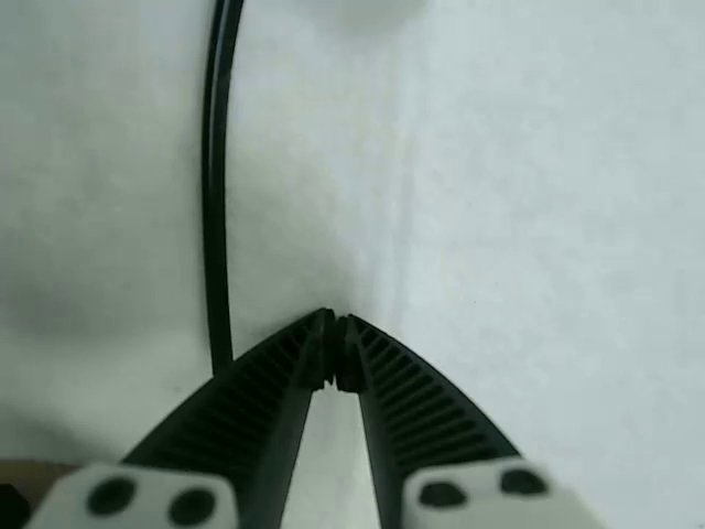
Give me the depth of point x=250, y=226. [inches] 4.4
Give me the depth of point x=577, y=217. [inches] 4.7
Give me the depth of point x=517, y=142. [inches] 4.4
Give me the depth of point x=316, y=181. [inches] 4.3
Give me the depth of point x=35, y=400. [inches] 4.8
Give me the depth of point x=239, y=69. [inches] 4.0
